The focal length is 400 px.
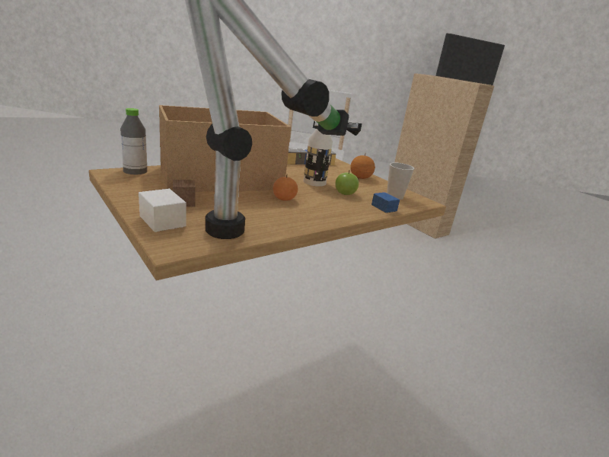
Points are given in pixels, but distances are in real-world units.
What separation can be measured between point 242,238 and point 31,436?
946 millimetres

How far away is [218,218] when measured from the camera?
2.560 ft

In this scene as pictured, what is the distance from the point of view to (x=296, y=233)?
84.8 cm

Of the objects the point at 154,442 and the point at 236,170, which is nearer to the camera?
the point at 236,170

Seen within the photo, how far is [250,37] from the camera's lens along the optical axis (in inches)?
24.94

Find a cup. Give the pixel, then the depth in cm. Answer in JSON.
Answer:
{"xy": [399, 179], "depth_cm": 109.9}

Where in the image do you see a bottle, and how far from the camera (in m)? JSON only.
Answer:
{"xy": [133, 144], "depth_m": 1.018}

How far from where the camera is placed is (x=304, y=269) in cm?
220.3

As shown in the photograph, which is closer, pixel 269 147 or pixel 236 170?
pixel 236 170

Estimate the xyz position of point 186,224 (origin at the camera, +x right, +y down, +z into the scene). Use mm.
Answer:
(-238, -8, 809)

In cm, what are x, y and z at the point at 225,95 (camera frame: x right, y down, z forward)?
(-13.2, -22.3, 67.4)

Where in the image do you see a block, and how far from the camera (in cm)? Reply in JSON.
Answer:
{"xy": [385, 202], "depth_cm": 101.8}

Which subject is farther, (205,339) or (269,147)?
(205,339)

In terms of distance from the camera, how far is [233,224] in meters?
0.774

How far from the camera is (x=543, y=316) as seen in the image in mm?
2068

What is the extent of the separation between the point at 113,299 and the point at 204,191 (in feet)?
3.411

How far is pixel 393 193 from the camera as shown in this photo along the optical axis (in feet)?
3.687

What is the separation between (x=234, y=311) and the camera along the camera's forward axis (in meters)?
1.787

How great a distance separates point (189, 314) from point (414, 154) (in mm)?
1895

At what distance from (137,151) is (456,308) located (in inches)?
65.85
